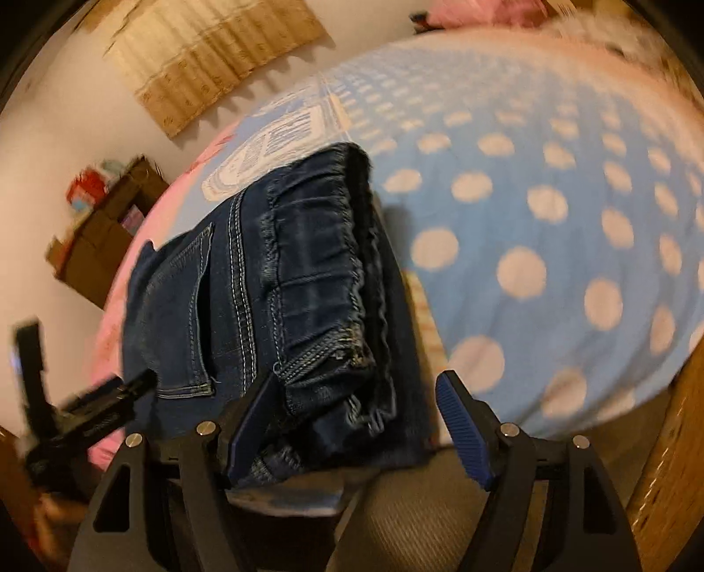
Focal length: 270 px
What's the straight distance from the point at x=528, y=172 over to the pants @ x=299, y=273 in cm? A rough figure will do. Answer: 16 cm.
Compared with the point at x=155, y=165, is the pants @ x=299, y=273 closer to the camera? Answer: Yes.
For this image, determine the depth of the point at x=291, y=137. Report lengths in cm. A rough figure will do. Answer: 39 cm.
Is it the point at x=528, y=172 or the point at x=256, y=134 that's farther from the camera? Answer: The point at x=256, y=134.
